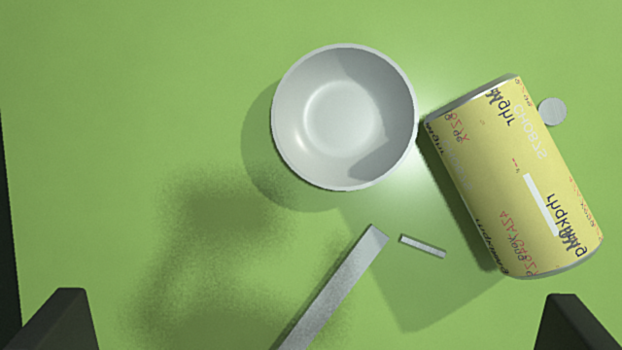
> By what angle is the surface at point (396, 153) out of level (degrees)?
48 degrees
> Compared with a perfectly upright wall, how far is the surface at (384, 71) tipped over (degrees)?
44 degrees
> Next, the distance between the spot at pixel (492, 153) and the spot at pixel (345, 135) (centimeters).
10.6 cm
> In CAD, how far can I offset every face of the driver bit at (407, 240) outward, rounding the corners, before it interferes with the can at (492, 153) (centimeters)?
2.9 cm
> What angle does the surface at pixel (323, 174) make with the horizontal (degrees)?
45 degrees
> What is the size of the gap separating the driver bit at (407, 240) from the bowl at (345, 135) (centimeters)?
4.6 cm
